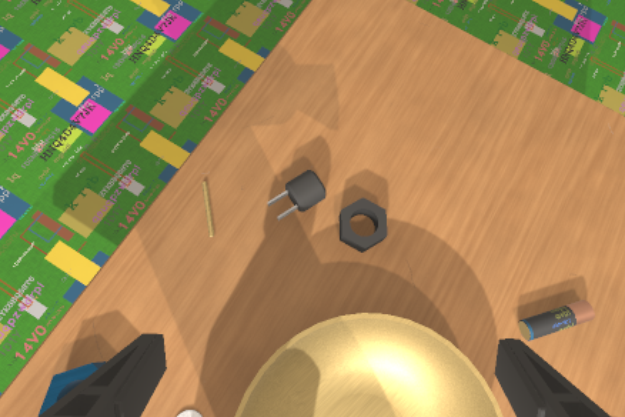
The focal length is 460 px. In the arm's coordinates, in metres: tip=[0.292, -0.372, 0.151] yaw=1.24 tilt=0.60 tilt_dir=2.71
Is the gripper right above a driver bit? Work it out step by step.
Driver bit: pixel (207, 209)
Going straight down, the gripper lands at: (314, 347)
Error right in the image: about -0.079 m
Error up in the image: about 0.094 m
Image right, in the arm's axes = (cos(yaw), sin(yaw)) = (cos(1.24), sin(1.24)) = (0.325, 0.946)
Image up, in the arm's axes = (-sin(yaw), cos(yaw)) = (-0.946, 0.325)
Move = error right * image right + error up * image up = -0.079 * (0.325, 0.946) + 0.094 * (-0.946, 0.325) = (-0.115, -0.044) m
Goal = tip + move = (0.292, -0.372) + (-0.115, -0.044) = (0.177, -0.416) m
Distance to move = sqrt((-0.115)^2 + (-0.044)^2) = 0.123 m
Lined up (within 0.02 m)? 0.123 >= 0.02, so no
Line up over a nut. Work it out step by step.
Nut: pixel (368, 212)
Going straight down, the gripper lands at: (314, 347)
Error right in the image: about 0.037 m
Error up in the image: about 0.093 m
Image right, in the arm's axes = (cos(yaw), sin(yaw)) = (cos(1.24), sin(1.24)) = (0.325, 0.946)
Image up, in the arm's axes = (-sin(yaw), cos(yaw)) = (-0.946, 0.325)
Move = error right * image right + error up * image up = 0.037 * (0.325, 0.946) + 0.093 * (-0.946, 0.325) = (-0.076, 0.065) m
Goal = tip + move = (0.292, -0.372) + (-0.076, 0.065) = (0.216, -0.307) m
Distance to move = sqrt((-0.076)^2 + 0.065^2) = 0.100 m
Lined up to begin with (within 0.02 m)? 0.100 >= 0.02, so no
